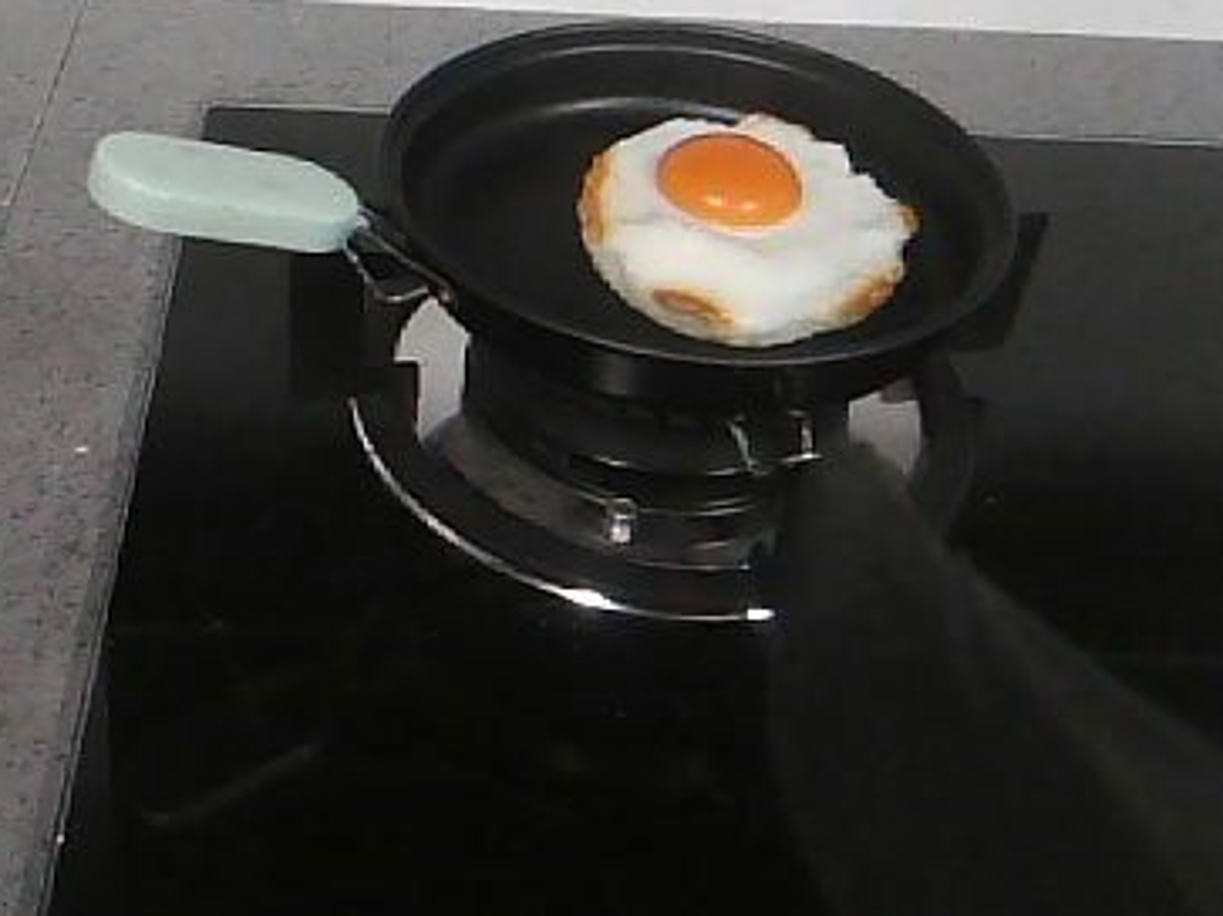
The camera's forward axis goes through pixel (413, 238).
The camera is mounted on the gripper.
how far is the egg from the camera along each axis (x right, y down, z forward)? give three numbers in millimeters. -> (86, -2, 438)
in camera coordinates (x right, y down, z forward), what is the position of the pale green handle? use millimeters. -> (-53, -11, 369)
